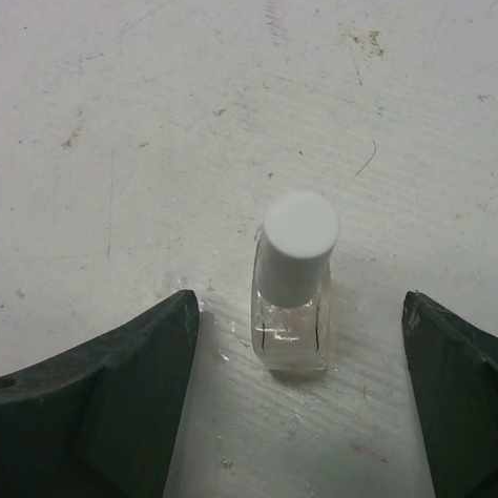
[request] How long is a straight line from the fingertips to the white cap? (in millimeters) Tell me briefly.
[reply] Estimated at 64mm.
